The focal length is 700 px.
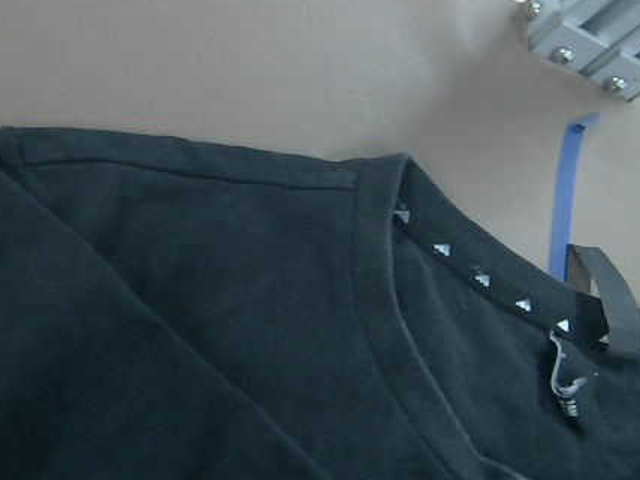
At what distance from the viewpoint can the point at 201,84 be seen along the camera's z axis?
0.26 m

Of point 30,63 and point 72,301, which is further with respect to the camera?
point 30,63

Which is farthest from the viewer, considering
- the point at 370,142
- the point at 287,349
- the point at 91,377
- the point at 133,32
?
the point at 370,142

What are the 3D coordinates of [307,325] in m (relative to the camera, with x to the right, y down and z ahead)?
(-0.004, 0.030, 0.240)

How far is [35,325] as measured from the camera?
20.2cm

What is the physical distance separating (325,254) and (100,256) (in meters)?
0.08

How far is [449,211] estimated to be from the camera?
0.28 meters

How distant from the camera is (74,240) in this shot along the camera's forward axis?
215mm

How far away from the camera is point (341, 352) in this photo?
0.24 metres

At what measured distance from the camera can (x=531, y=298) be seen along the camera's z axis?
28.5 cm

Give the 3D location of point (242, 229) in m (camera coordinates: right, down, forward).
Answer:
(-0.027, -0.004, 0.244)

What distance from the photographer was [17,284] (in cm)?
20.3

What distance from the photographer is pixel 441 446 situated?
242mm

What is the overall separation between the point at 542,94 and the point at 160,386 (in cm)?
22.6

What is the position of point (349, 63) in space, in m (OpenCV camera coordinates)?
(0.012, -0.074, 0.294)

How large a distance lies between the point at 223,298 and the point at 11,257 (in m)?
0.07

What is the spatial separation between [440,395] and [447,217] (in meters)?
0.07

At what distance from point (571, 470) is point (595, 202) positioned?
124mm

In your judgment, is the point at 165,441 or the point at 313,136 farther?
the point at 313,136

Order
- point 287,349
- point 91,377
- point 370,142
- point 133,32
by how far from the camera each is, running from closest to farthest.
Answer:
point 91,377 → point 287,349 → point 133,32 → point 370,142

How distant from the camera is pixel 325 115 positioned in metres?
0.28

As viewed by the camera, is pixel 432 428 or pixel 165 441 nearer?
pixel 165 441

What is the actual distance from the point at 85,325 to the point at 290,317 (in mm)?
68
